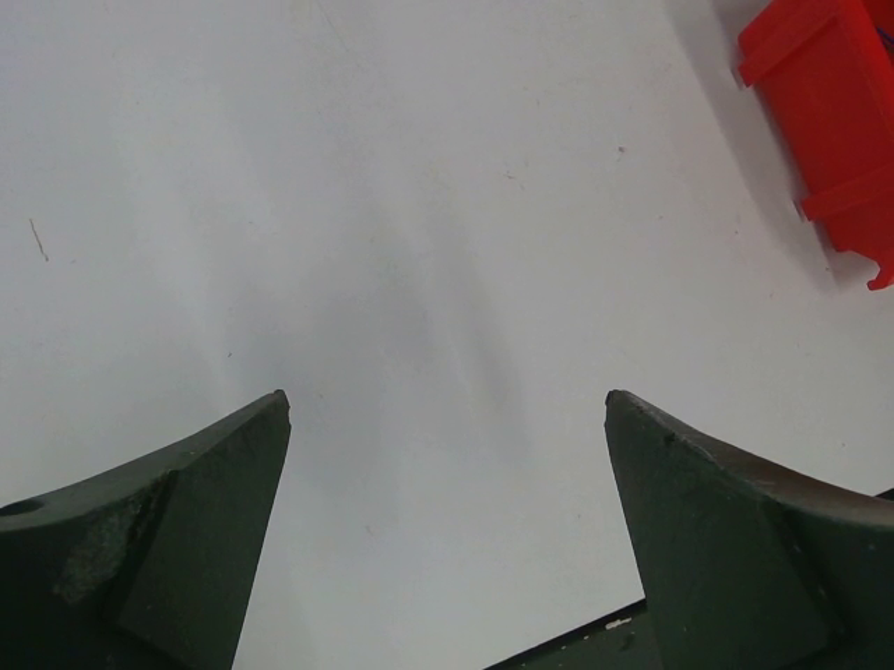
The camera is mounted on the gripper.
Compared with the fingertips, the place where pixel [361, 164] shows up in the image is higher.
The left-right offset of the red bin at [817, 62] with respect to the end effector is 0.193 m right.
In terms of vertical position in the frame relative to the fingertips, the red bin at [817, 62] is further up.
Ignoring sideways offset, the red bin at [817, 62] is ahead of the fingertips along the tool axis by 0.208 m.
